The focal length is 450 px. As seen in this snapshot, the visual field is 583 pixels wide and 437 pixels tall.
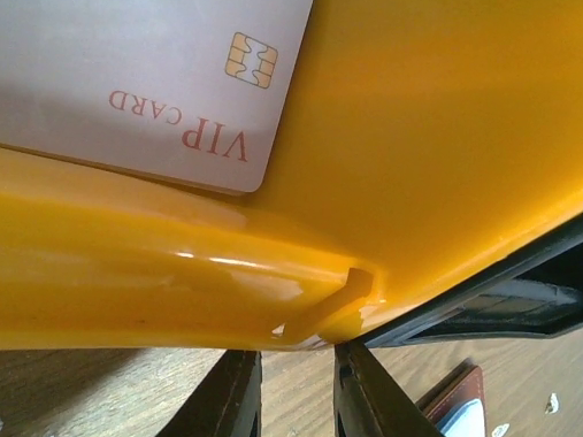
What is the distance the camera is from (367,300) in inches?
3.02

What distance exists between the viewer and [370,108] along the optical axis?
3.38 inches

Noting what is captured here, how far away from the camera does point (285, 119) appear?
0.101 meters

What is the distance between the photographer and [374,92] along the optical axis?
0.281 feet

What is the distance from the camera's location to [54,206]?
0.168 feet

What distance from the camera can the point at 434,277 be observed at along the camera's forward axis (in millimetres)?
74

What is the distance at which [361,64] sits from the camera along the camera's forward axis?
89mm

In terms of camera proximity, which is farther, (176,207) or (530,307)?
(530,307)

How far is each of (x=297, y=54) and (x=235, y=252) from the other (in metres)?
0.054

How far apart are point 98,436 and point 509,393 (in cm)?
20.4

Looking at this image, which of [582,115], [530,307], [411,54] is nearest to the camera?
[582,115]

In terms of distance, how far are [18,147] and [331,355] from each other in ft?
0.342

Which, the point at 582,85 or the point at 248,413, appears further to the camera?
the point at 248,413

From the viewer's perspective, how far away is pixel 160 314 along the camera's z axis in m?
0.065

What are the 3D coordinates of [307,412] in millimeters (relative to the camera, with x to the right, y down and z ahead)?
(5, 59, 138)

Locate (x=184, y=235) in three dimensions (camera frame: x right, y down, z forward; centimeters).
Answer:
(-1.4, 0.2, 6.0)

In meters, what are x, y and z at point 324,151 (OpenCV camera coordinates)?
(0.007, -0.014, 0.093)

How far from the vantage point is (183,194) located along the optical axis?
0.278 ft

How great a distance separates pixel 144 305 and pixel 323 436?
10.4 cm

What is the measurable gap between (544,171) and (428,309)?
0.108ft

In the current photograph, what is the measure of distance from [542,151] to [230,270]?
47mm

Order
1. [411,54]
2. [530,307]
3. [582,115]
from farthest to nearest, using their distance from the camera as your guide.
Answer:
[530,307] > [411,54] > [582,115]
